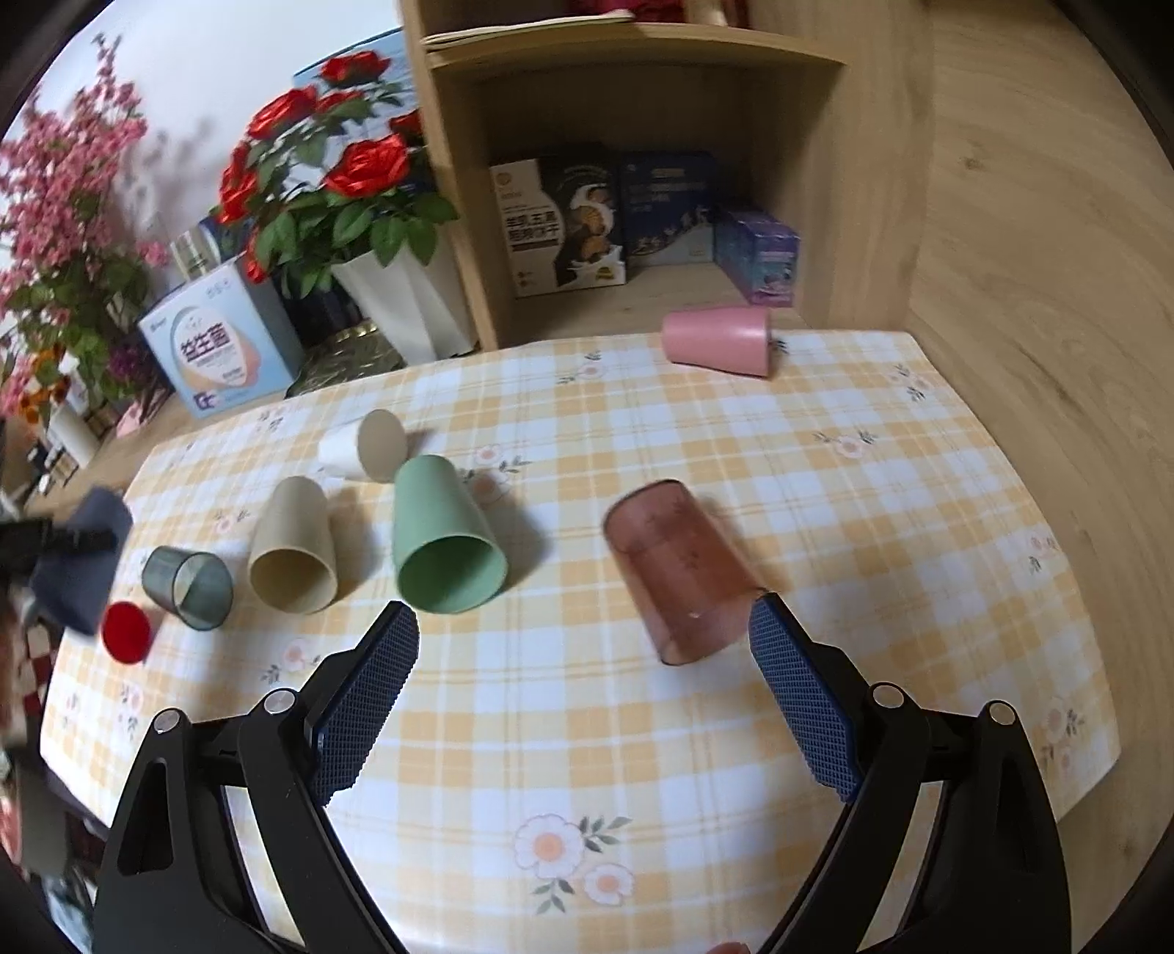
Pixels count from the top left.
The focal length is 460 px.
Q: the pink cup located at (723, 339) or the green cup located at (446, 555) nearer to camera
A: the green cup
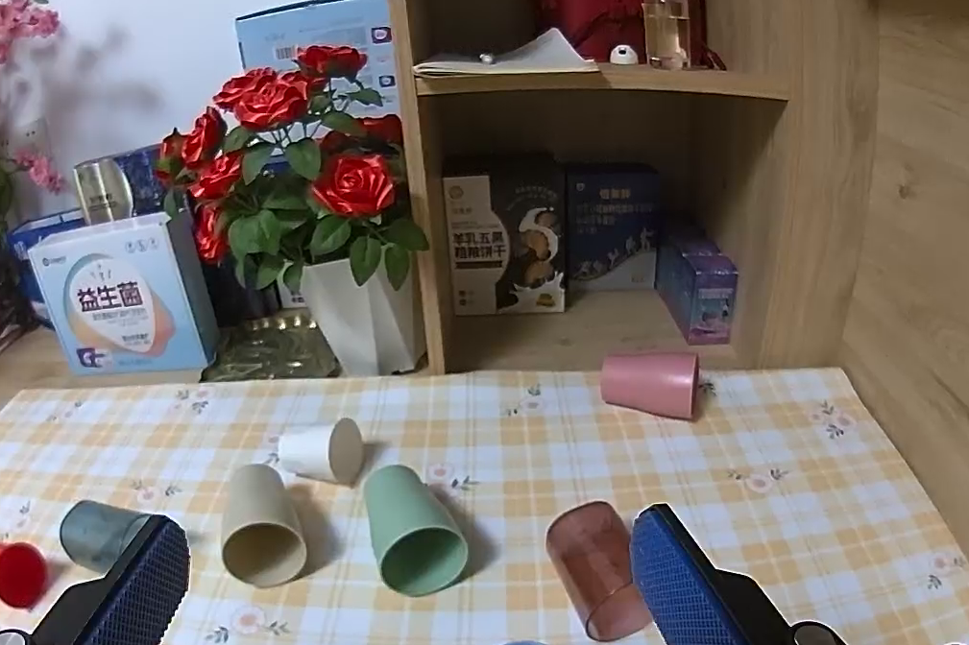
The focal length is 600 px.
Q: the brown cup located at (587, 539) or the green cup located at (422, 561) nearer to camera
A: the brown cup
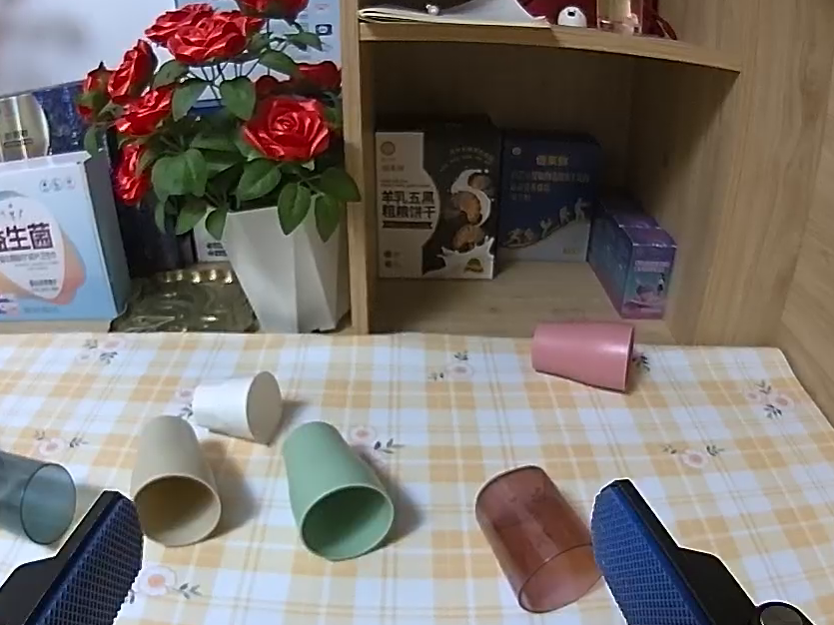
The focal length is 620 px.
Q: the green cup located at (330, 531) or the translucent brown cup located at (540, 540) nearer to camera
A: the translucent brown cup
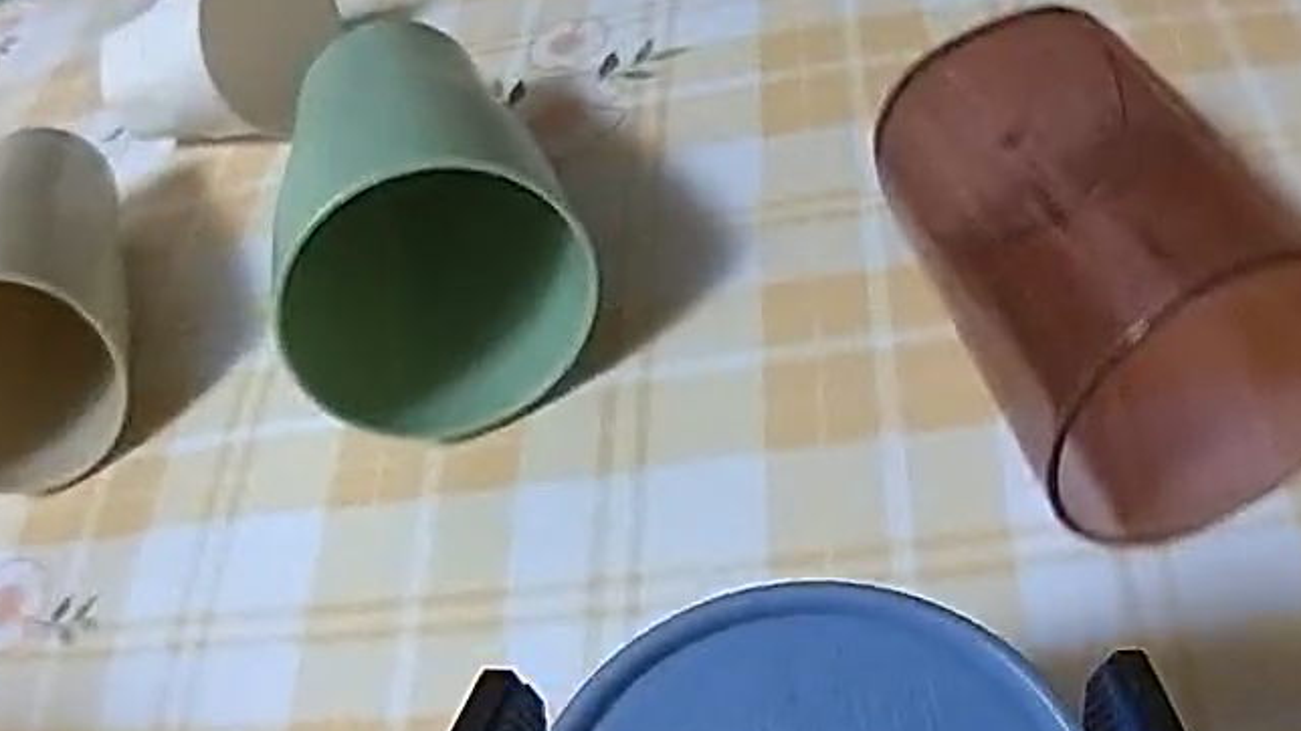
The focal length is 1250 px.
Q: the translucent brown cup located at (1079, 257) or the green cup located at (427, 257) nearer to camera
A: the translucent brown cup
